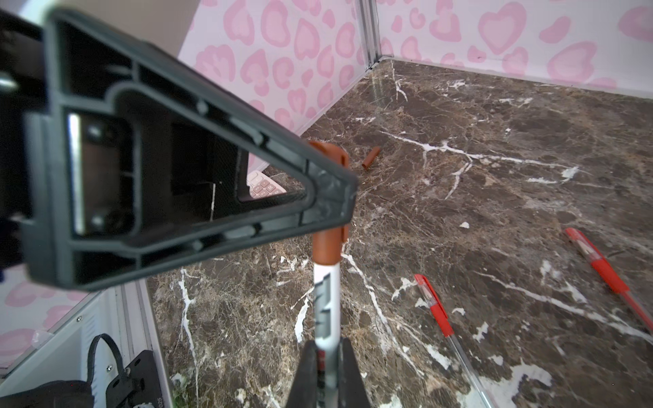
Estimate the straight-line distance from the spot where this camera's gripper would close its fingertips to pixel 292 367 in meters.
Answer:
0.228

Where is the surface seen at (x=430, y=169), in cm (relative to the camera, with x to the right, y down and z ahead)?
(16.6, -5.1, 35.9)

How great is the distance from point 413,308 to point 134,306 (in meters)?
0.467

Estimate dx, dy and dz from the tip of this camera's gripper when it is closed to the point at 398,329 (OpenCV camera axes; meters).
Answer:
(0.085, 0.083, 0.166)

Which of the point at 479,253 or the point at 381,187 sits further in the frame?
the point at 381,187

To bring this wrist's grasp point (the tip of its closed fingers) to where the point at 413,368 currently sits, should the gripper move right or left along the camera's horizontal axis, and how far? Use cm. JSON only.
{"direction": "right", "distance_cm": 9.4}

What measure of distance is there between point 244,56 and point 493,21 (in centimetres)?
46.2

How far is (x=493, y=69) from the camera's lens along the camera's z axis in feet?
1.441

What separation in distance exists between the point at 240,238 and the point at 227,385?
31.3 cm

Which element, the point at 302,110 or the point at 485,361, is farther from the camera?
the point at 302,110

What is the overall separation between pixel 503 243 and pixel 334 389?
0.937ft

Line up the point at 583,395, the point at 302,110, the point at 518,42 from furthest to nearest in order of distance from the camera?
1. the point at 302,110
2. the point at 518,42
3. the point at 583,395

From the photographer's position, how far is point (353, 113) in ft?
1.642

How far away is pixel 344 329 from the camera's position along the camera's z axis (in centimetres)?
27.8

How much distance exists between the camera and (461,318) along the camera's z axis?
0.809ft

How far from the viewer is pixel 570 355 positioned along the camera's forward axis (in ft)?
0.676

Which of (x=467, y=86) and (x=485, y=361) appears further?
(x=467, y=86)

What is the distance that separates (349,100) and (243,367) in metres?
0.510

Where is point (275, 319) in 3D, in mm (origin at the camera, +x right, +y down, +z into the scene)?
(-66, 147, 313)

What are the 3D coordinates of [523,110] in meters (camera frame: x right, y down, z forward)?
(0.314, -0.139, 0.361)

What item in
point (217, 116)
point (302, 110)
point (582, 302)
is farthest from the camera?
point (302, 110)

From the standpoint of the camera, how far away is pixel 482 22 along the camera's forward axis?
418 millimetres

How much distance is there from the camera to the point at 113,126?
62mm

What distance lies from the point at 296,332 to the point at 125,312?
1.102 ft

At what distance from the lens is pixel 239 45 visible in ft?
1.444

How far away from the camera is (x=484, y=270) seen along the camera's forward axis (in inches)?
10.37

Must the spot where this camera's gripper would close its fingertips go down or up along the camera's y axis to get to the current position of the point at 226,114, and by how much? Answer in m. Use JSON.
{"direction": "up", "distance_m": 0.074}
